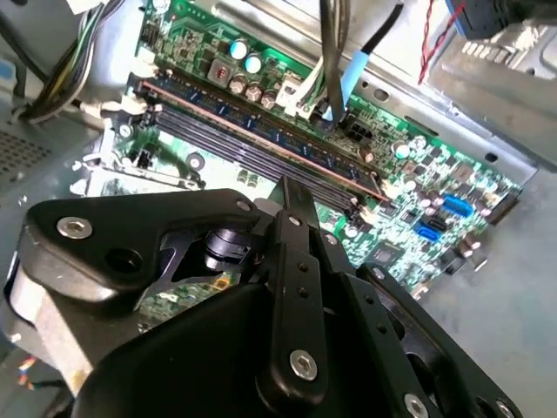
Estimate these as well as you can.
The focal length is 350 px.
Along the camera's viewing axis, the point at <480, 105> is 14.3 cm out.
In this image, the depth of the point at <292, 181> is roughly 15.9 cm.
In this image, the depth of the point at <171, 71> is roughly 18.0 cm.
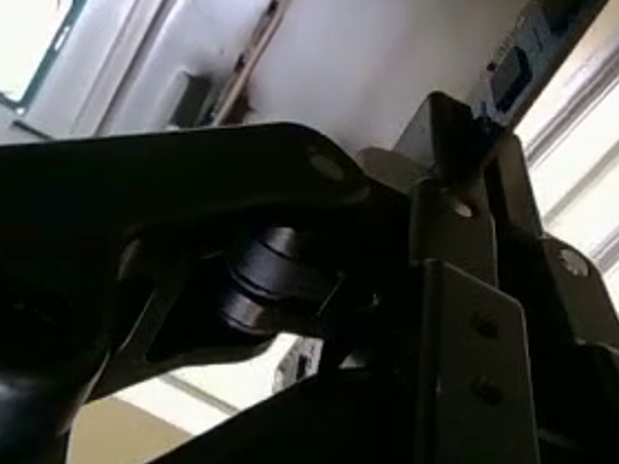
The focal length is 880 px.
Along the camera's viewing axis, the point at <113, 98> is 20.8 cm out.
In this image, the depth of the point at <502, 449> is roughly 7.4 cm.
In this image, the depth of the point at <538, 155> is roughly 21.9 cm.
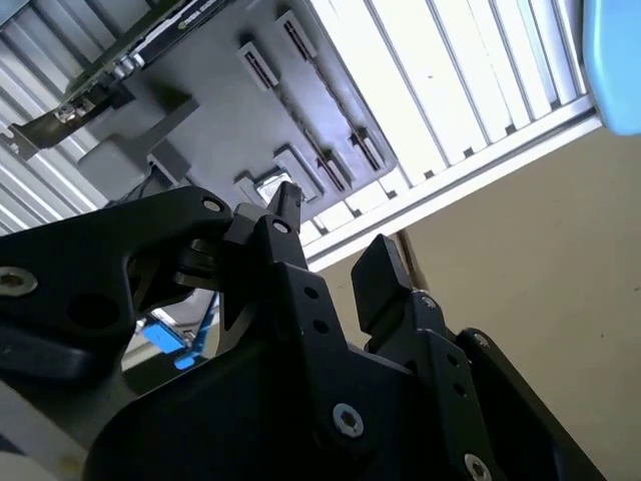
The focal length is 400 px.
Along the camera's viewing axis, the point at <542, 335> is 134.1 cm out.
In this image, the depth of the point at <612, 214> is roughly 119.2 cm.
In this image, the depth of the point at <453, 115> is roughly 34.4 cm.
